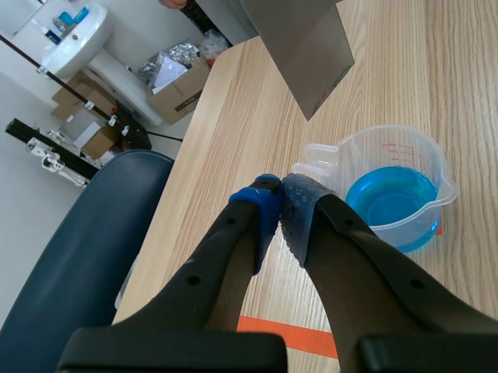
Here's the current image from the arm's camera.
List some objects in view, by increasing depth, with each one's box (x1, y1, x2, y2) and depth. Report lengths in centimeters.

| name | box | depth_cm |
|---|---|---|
| clear plastic measuring cup | [293, 125, 459, 253] | 27.8 |
| dark blue chair | [0, 151, 174, 373] | 47.5 |
| black metal pole | [5, 119, 99, 180] | 141.5 |
| white pedestal sink | [41, 2, 163, 127] | 174.3 |
| cardboard box | [83, 126, 119, 160] | 197.9 |
| clear plastic bag | [199, 30, 230, 66] | 200.3 |
| cardboard box | [148, 58, 210, 124] | 204.9 |
| cardboard box | [51, 71, 117, 121] | 212.0 |

